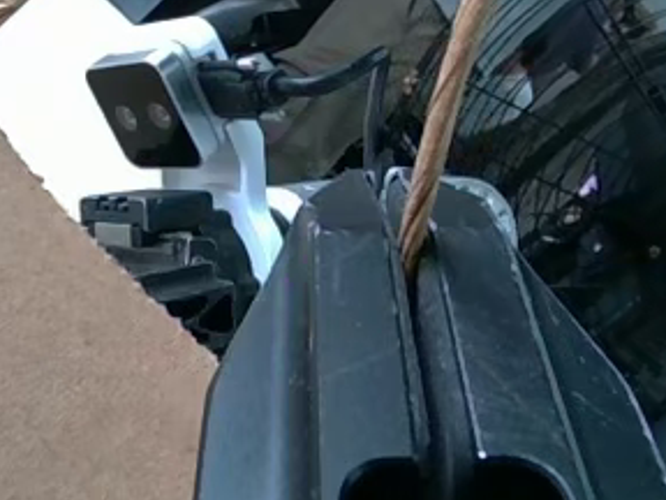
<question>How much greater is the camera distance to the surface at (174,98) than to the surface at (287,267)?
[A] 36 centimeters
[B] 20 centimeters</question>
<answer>B</answer>
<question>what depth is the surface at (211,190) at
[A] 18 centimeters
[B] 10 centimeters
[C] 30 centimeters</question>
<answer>C</answer>
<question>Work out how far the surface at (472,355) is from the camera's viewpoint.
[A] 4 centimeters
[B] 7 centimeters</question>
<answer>B</answer>
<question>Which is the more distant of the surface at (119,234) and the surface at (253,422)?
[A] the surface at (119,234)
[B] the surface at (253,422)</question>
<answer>A</answer>
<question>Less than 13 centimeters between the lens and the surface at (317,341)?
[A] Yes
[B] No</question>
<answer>A</answer>
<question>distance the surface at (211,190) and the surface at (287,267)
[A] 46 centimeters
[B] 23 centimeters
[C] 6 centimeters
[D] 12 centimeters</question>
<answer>B</answer>
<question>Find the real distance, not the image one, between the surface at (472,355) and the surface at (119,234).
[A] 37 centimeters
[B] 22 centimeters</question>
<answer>B</answer>
